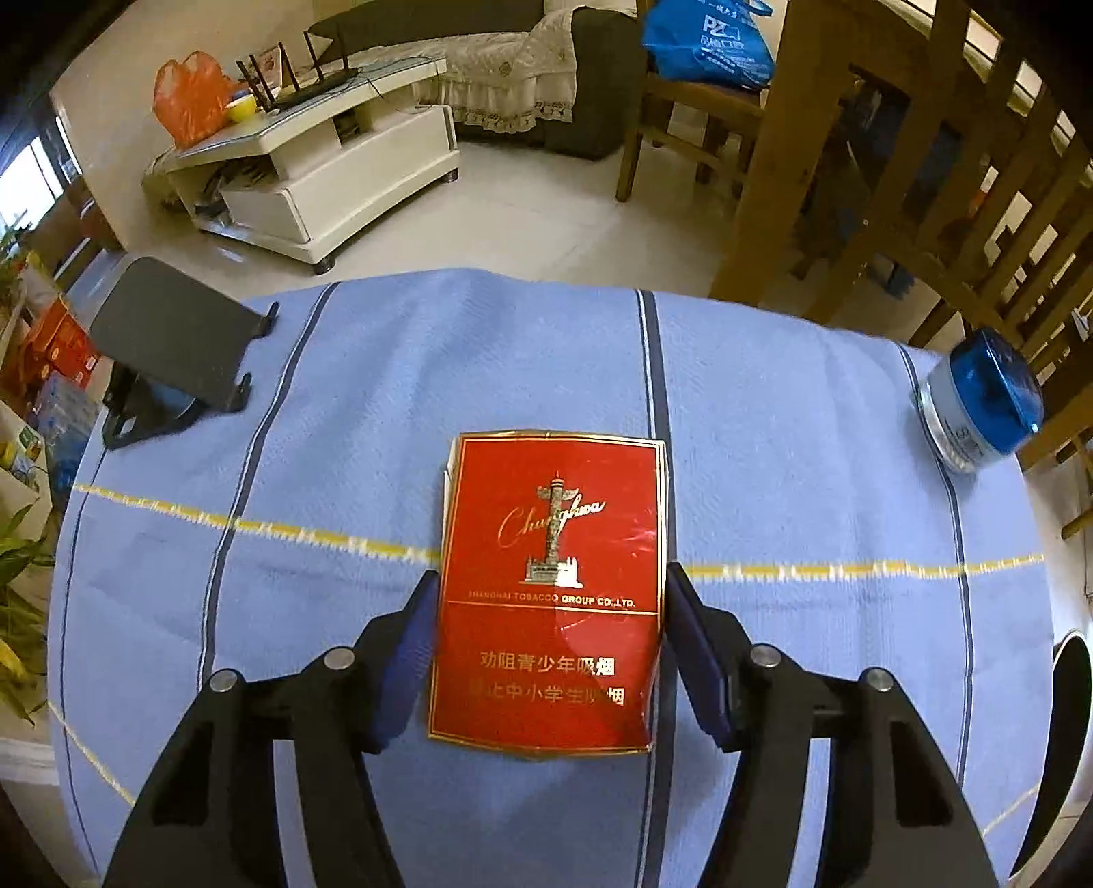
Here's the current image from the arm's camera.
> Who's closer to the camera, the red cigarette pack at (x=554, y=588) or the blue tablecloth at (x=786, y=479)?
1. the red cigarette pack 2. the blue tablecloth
1
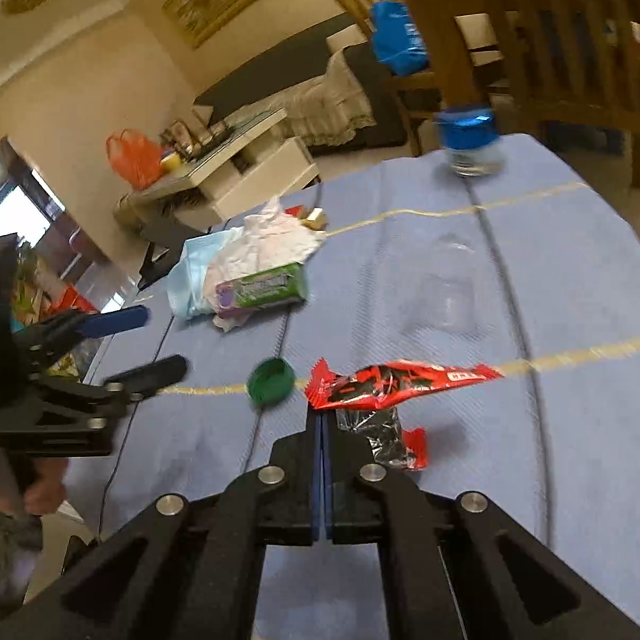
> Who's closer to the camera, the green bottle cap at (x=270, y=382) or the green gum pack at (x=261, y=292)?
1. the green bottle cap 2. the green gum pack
1
